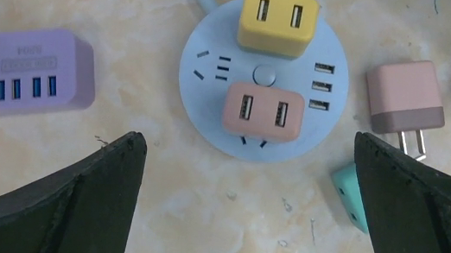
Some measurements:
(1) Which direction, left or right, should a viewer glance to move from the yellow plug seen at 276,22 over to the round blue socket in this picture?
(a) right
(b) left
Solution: (b) left
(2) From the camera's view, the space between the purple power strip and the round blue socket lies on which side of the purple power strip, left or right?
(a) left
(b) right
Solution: (b) right
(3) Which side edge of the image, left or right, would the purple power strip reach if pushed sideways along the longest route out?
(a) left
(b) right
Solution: (b) right
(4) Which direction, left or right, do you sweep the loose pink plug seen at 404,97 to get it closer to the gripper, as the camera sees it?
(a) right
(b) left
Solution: (b) left
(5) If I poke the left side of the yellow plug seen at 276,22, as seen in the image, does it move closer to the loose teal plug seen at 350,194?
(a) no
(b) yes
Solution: (b) yes
